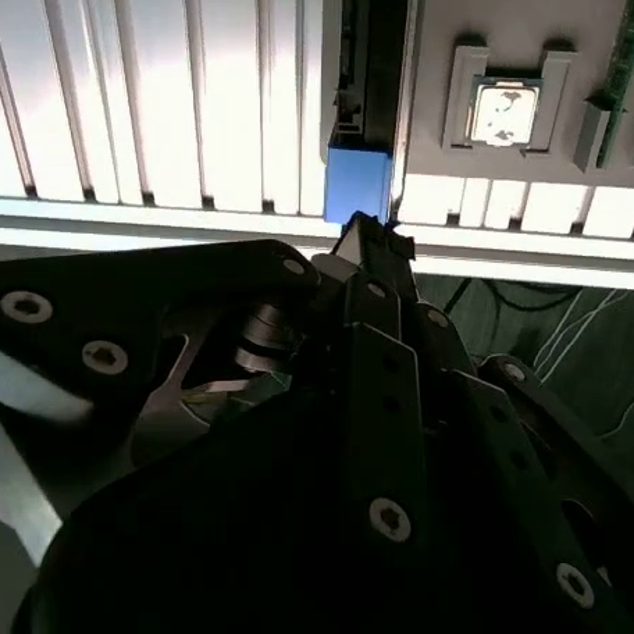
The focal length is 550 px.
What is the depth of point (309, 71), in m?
0.31
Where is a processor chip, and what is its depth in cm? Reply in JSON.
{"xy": [506, 104], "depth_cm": 29.5}
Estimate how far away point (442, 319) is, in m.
0.13
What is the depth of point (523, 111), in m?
0.30
